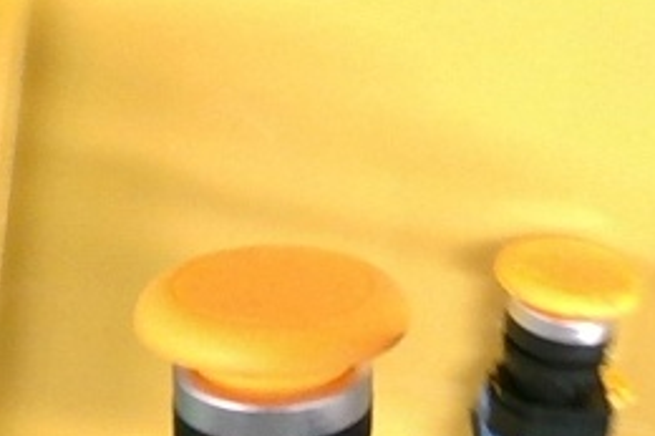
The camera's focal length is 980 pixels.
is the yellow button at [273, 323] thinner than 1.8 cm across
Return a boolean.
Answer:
False
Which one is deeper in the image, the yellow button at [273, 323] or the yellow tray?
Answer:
The yellow tray.
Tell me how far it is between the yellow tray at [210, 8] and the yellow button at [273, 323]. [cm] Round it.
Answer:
Approx. 15 cm.
